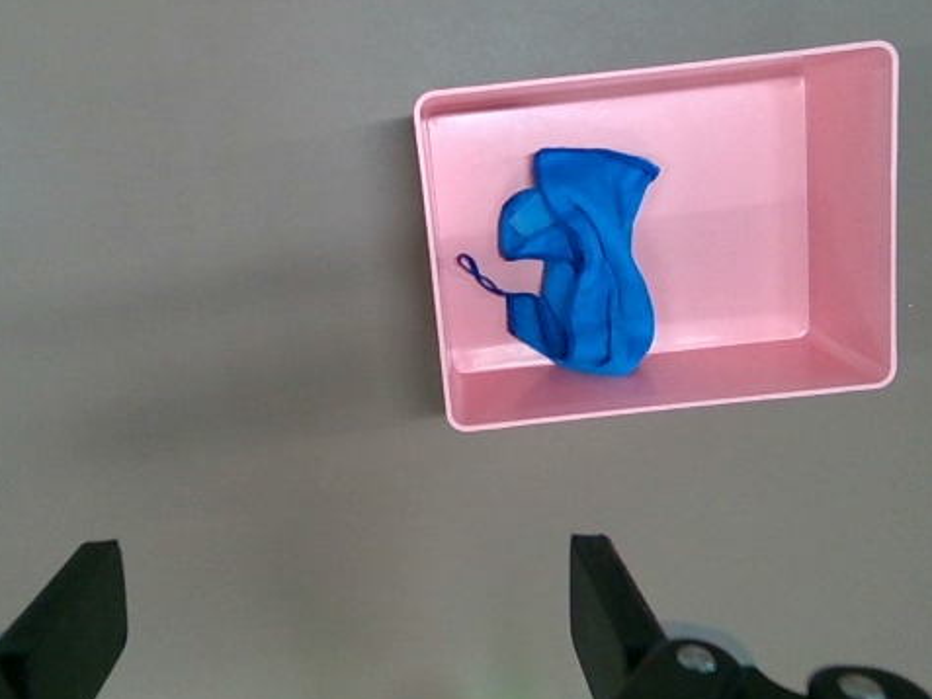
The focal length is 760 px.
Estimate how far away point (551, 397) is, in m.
0.579
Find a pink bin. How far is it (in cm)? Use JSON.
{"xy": [852, 225], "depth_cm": 55.9}
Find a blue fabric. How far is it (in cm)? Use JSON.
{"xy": [589, 274], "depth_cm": 58.4}
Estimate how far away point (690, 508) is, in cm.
65.7
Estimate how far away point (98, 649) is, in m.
0.138
